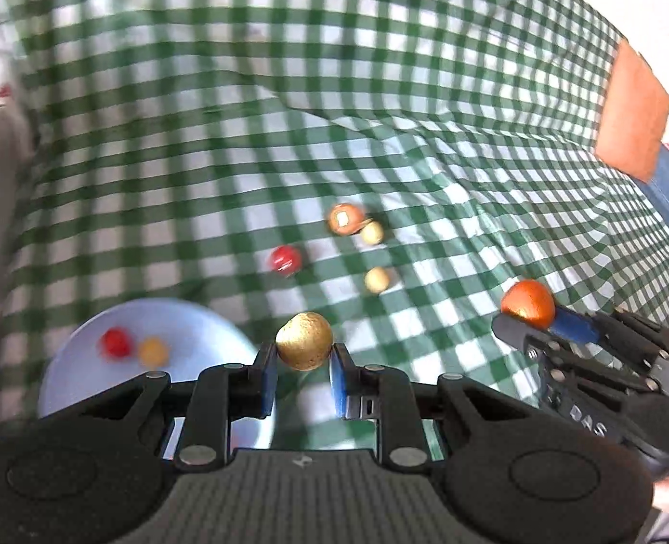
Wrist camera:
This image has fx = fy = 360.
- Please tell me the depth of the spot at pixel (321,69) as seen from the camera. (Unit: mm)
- 510 millimeters
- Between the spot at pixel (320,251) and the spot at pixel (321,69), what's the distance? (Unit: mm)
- 319 millimeters
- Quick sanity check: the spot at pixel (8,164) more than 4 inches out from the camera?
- Yes
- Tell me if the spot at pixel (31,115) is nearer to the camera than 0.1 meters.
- No
